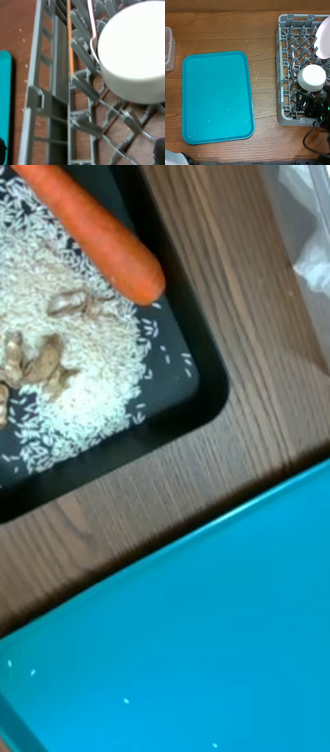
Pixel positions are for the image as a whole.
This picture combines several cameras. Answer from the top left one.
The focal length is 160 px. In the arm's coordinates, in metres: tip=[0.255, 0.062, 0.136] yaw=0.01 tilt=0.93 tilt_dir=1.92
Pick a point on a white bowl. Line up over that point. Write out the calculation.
White bowl: pixel (150, 49)
Where the gripper would land: (121, 154)
Error right in the image ≈ 0.052 m
Error up in the image ≈ 0.090 m
Image right, in the arm's axes = (cos(yaw), sin(yaw)) = (cos(0.01), sin(0.01)) = (1.000, 0.010)
Image up, in the arm's axes = (-sin(yaw), cos(yaw)) = (-0.010, 1.000)
Move = error right * image right + error up * image up = 0.052 * (1.000, 0.010) + 0.090 * (-0.010, 1.000) = (0.051, 0.091) m
Goal = tip + move = (0.255, 0.062) + (0.051, 0.091) = (0.306, 0.153) m
Distance to move = sqrt(0.051^2 + 0.091^2) = 0.104 m
Already lined up (within 0.02 m)? 0.104 >= 0.02, so no
